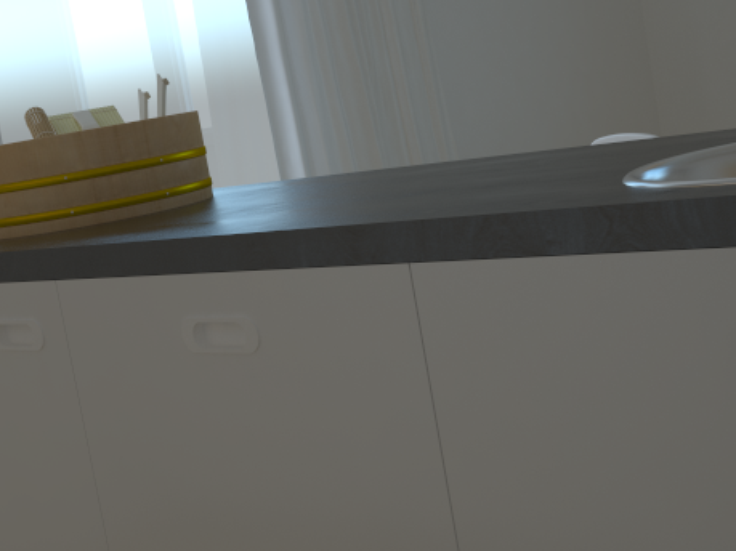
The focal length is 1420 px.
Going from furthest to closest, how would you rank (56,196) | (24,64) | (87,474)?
(24,64) > (56,196) > (87,474)

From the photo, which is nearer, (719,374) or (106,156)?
(719,374)

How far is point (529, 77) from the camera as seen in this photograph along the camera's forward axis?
16.8 ft

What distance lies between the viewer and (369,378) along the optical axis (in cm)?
142

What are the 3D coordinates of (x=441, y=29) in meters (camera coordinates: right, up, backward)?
(0.25, 0.84, -4.79)

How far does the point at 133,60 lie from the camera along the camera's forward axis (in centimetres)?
398

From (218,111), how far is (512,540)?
3.01 m

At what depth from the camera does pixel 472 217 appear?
1.28 meters

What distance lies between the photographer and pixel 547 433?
1.28 m

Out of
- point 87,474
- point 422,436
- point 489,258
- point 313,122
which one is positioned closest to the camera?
point 489,258

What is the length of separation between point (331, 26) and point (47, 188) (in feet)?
7.69

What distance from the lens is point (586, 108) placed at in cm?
537

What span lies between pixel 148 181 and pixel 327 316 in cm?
72

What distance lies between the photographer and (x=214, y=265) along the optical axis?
1546 mm

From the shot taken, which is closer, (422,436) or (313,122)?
(422,436)

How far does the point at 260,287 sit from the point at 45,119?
1.00 meters

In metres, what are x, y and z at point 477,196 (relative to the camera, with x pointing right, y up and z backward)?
(0.11, 0.08, -1.46)

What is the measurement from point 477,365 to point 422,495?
0.16m

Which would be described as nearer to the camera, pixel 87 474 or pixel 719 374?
pixel 719 374

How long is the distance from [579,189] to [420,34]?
3337mm

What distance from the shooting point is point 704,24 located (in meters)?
5.50

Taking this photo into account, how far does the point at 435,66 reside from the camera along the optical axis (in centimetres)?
466

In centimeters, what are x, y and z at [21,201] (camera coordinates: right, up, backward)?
(-51, 11, -206)
